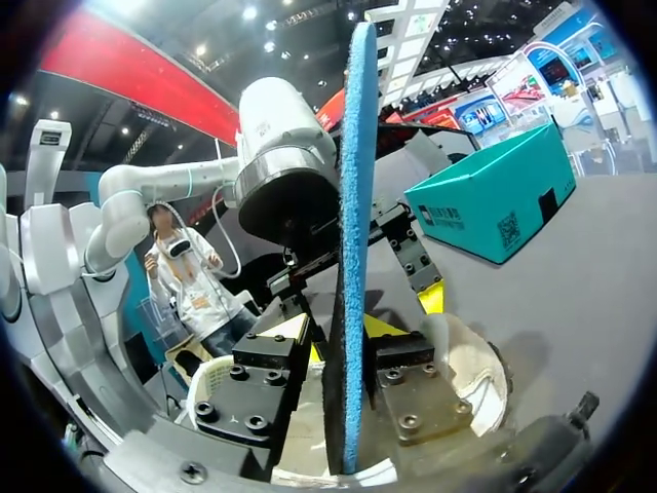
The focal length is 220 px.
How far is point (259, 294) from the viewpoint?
253.0 centimetres

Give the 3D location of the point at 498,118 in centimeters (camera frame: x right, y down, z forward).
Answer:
(511.6, -366.1, 455.1)

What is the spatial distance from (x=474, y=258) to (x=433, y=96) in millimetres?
7695

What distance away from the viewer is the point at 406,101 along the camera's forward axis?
5.80m

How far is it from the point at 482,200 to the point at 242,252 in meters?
2.73

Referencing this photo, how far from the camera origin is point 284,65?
14.146 feet

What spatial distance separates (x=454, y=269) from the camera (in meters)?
0.34

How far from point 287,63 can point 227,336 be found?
6.06 meters

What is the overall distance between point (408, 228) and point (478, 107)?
772.3cm

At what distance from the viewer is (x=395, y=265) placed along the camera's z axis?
1.722ft

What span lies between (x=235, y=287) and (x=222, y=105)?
5.07 m

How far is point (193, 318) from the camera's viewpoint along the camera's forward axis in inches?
39.66

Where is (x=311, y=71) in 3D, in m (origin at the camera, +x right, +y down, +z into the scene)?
(-0.610, -4.617, 4.794)

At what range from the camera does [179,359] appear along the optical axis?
4.155ft

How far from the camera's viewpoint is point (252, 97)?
240mm

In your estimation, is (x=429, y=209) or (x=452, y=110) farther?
(x=452, y=110)

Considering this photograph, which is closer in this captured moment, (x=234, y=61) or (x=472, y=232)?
(x=472, y=232)

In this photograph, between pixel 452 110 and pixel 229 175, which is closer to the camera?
pixel 229 175

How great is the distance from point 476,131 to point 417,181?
5045mm

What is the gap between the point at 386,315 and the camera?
1.092 feet

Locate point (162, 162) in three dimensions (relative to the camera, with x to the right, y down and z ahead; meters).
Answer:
(-4.945, -2.142, 4.614)

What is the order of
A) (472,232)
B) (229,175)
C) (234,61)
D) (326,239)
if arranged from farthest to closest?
1. (234,61)
2. (229,175)
3. (472,232)
4. (326,239)

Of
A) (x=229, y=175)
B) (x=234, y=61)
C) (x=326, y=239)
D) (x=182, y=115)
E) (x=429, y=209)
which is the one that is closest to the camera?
(x=326, y=239)
